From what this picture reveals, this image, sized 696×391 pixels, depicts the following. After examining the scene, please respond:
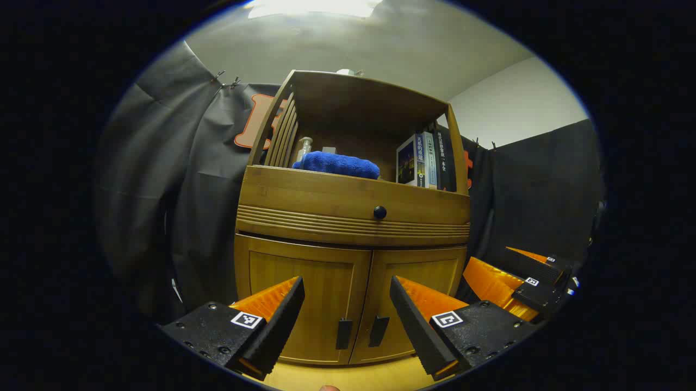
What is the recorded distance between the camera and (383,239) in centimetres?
31.1

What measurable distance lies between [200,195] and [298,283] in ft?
2.074

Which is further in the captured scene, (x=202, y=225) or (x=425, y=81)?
(x=425, y=81)

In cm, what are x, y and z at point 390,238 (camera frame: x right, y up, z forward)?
(7.9, -8.8, 31.3)

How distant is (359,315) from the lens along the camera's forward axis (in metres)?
0.298

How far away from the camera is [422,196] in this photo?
0.340m

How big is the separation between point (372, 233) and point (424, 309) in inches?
8.94

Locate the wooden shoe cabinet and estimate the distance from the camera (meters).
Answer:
[353, 195], 0.318 meters

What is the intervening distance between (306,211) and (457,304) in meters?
0.272

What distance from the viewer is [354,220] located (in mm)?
310

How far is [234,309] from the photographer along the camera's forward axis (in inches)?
2.64

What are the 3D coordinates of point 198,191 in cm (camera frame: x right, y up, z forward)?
(-56.6, 2.5, 47.9)

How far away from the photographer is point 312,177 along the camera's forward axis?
315 millimetres

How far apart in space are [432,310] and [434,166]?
48.4 cm

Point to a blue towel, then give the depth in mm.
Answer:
(337, 165), 356 mm

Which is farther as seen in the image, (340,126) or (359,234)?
(340,126)

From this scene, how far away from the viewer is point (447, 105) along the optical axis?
0.477 meters

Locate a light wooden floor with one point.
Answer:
(348,374)

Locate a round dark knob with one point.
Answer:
(379, 213)

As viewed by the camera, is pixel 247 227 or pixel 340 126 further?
pixel 340 126

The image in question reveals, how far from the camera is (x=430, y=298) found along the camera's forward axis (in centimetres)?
9.6
